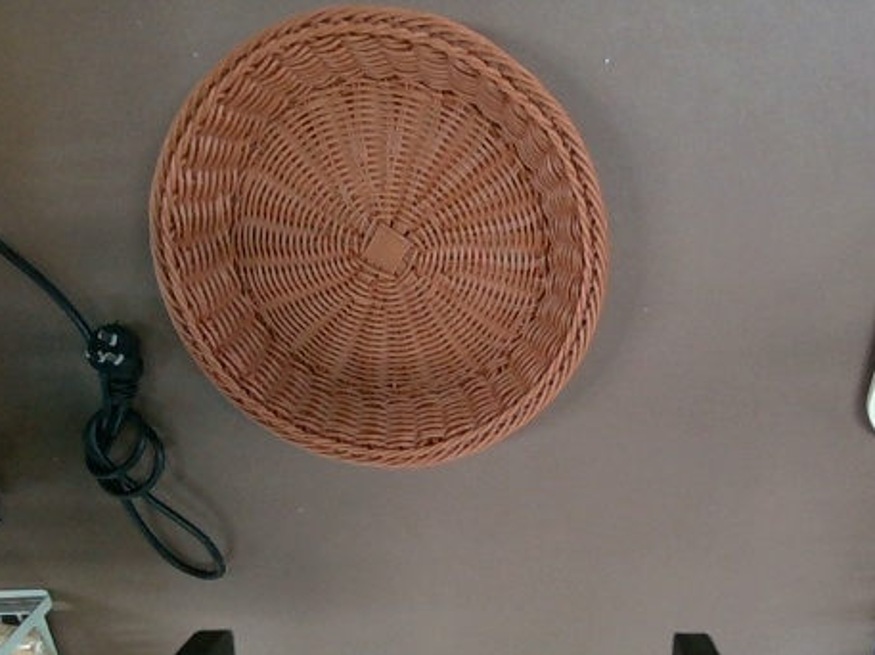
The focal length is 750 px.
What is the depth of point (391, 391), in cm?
55.4
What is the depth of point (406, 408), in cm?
54.8
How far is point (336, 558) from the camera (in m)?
0.627
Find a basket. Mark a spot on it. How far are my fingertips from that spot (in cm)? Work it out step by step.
Where the fingertips would meet: at (459, 644), depth ≈ 16.3 cm
Basket: at (380, 223), depth ≈ 49.9 cm
Forward = object depth - fingertip depth = 49.9 - 16.3 = 33.6 cm
Right of the fingertips ≈ -7.8 cm
Down from the fingertips ≈ -17.6 cm
Total distance = √(forward² + right² + down²) = √(33.6² + (-7.8)² + (-17.6)²) = 38.7 cm
